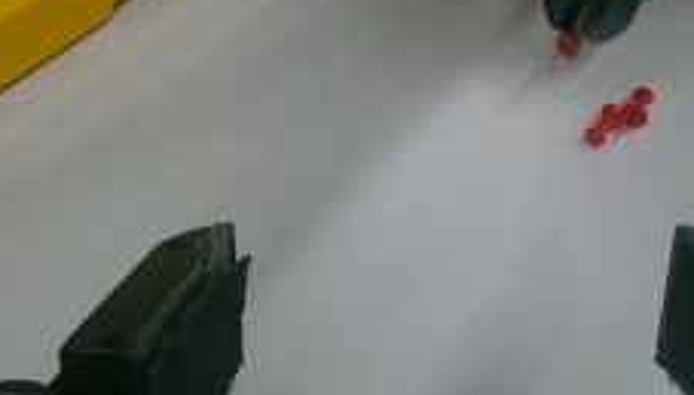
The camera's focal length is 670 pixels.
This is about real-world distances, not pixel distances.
Can you estimate how far point 545,203 is from point 536,29? A rough figure will do.
=> 8 cm.
Can you estimate how far point 496,231 is from point 692,258? A rough figure will do.
=> 11 cm.
Can you estimate how far point 371,368 is from point 582,1? A rough figure will do.
=> 13 cm.
Point 582,1: more than 30 cm from the lens or not? (Y/N)
=> N.
